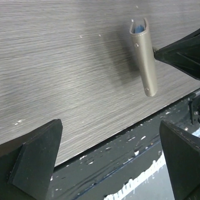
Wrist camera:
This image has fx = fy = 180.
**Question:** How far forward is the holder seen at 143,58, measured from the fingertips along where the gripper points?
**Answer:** 12.8 cm

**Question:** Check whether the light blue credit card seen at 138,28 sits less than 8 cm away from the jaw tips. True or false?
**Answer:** false

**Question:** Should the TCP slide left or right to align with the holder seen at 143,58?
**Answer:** right

